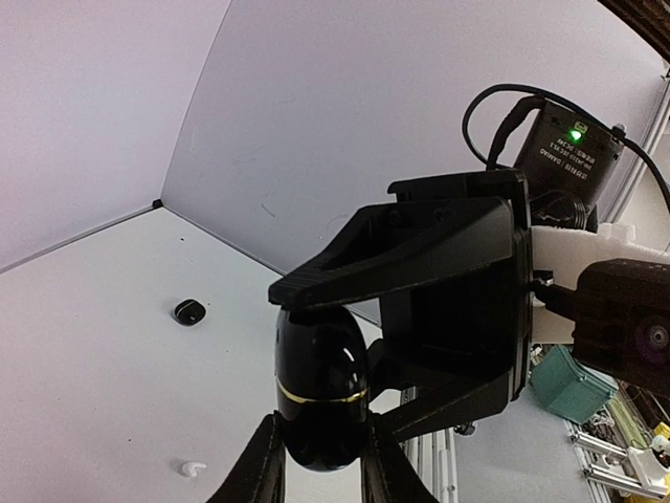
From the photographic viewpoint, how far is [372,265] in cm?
9.9

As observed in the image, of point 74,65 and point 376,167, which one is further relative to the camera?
point 376,167

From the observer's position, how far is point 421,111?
0.711m

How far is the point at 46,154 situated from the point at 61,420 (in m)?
0.416

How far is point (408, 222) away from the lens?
14.4 cm

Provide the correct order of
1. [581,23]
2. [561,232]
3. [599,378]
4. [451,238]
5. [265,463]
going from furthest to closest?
[599,378] → [581,23] → [561,232] → [451,238] → [265,463]

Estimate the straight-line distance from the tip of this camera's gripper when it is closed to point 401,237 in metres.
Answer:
0.082

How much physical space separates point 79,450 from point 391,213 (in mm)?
423

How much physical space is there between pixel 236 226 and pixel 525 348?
0.816m

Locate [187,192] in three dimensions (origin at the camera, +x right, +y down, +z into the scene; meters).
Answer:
(-0.359, -0.139, 0.881)

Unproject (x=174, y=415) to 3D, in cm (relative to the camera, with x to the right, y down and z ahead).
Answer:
(-19.9, 22.5, 40.5)

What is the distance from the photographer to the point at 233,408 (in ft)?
1.517

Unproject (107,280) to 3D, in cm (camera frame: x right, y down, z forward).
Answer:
(-39.1, 6.3, 55.6)

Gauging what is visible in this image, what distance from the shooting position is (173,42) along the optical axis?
23.85 inches

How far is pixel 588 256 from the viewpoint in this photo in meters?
0.119

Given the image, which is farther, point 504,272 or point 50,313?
point 50,313

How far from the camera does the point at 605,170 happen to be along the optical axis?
0.157 m

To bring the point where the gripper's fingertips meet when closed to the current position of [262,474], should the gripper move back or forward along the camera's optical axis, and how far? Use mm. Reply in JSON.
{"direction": "back", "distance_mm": 29}

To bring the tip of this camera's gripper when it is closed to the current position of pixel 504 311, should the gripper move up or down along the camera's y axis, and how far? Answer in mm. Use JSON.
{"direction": "up", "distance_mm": 27}

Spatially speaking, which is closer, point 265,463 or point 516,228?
point 265,463

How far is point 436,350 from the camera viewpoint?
145mm

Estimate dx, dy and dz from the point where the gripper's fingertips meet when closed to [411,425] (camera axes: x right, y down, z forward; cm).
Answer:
(2.8, 0.5, 0.9)

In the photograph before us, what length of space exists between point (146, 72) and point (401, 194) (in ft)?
2.157

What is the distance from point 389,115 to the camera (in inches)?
28.65

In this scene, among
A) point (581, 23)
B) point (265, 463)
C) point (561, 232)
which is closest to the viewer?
point (265, 463)

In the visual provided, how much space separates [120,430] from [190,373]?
147 mm

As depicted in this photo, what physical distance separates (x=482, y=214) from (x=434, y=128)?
68.0 cm
